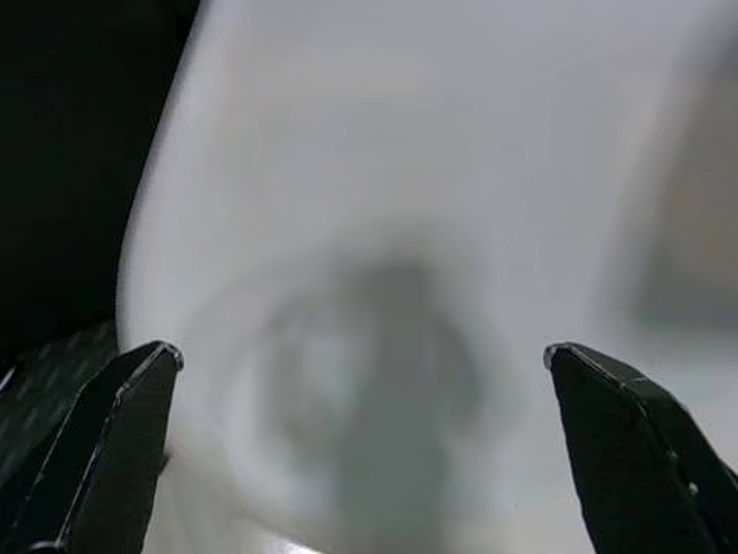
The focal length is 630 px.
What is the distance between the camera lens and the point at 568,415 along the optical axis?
0.11 meters

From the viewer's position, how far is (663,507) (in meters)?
0.08

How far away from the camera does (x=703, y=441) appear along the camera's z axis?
8.3cm

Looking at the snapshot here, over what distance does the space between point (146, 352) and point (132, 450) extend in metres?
0.02

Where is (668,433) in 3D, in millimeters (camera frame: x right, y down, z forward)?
(39, 20, 84)

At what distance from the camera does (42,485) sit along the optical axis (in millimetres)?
70

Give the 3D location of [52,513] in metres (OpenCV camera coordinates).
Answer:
(-0.035, 0.026, 0.067)

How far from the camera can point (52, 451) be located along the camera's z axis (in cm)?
7.4

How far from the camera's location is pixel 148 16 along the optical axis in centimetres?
35.0

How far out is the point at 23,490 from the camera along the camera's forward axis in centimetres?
6.9

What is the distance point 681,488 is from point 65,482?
0.240ft

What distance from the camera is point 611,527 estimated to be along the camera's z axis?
0.292ft

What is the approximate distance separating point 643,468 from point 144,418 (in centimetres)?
7.0

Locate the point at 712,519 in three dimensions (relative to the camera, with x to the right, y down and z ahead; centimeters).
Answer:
(3.9, 2.7, 7.3)

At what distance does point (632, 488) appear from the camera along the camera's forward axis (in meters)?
0.08
